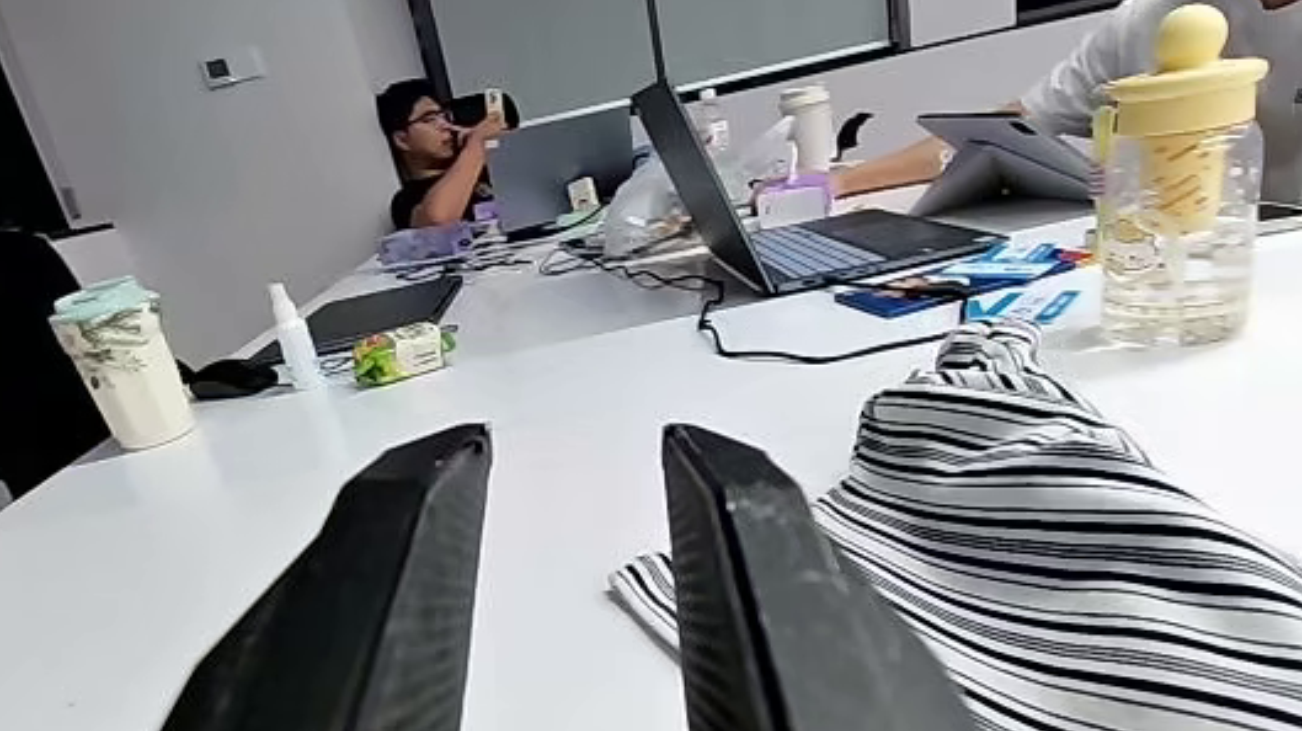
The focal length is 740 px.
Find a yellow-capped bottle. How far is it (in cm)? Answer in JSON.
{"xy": [1182, 175], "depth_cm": 43.7}
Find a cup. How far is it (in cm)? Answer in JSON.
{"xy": [126, 360], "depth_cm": 64.9}
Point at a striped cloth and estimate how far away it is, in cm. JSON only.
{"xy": [1086, 518], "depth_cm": 26.5}
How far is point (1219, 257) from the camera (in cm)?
44.8
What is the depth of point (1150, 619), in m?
0.235
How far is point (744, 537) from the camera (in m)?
0.067
